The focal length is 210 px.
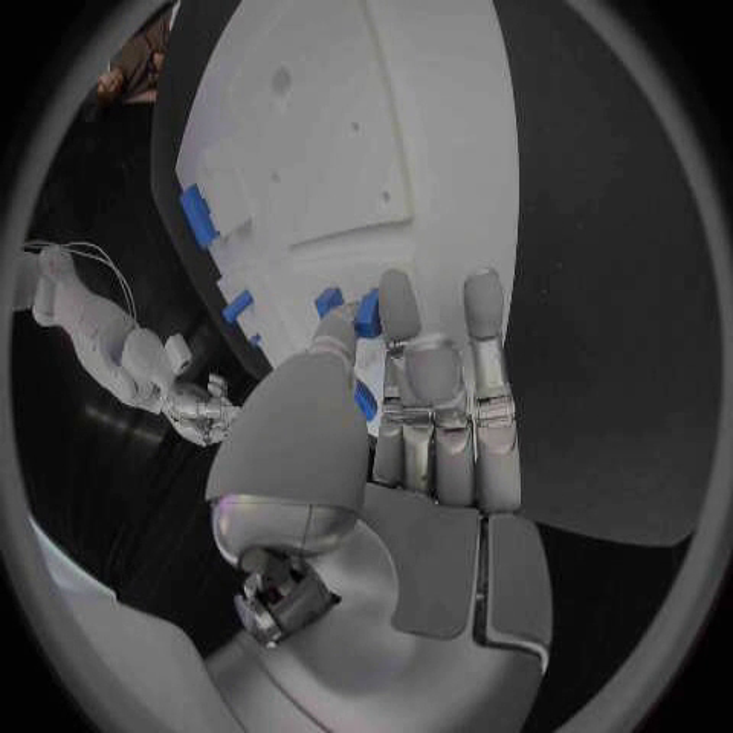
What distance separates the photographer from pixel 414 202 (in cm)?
9.0

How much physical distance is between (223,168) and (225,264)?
144 millimetres

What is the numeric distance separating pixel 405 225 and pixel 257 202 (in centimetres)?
12.6

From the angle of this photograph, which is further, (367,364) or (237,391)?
(237,391)

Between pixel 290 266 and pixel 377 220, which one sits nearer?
pixel 377 220

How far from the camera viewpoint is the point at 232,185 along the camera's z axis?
0.134 m

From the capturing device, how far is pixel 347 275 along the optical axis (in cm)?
13.0

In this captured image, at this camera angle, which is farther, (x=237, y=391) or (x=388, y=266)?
(x=237, y=391)

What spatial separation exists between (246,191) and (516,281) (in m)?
0.203

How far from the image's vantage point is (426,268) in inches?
4.26

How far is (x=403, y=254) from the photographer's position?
10.6 cm

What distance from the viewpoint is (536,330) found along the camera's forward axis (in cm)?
9.7

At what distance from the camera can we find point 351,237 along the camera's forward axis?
12.1 cm

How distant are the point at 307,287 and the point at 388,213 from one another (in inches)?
3.80

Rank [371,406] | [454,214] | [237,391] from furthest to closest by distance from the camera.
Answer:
[237,391] → [371,406] → [454,214]

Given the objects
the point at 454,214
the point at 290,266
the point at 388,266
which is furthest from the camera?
the point at 290,266

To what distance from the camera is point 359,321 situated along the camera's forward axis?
119 mm

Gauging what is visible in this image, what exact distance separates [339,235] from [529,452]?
0.214 meters

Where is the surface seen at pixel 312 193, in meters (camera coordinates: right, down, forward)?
(-0.034, -0.085, 0.107)

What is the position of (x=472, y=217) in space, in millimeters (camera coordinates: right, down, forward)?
(49, -56, 80)

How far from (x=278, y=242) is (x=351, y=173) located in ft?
0.316

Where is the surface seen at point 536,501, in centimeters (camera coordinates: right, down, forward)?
(20.1, 12.8, 17.8)

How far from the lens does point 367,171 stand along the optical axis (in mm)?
84
